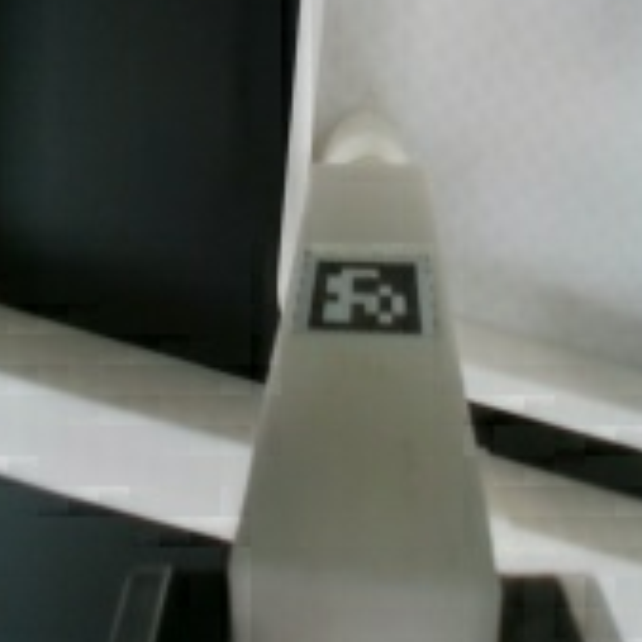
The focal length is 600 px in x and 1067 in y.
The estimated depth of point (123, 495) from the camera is 20 centimeters.
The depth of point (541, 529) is 20 centimeters.
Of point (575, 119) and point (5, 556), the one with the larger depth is point (5, 556).
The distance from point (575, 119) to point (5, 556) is 23 centimeters.
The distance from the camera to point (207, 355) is 22 centimeters.
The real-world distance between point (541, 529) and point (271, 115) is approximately 12 centimeters.
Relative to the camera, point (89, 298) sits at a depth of 22 centimeters.
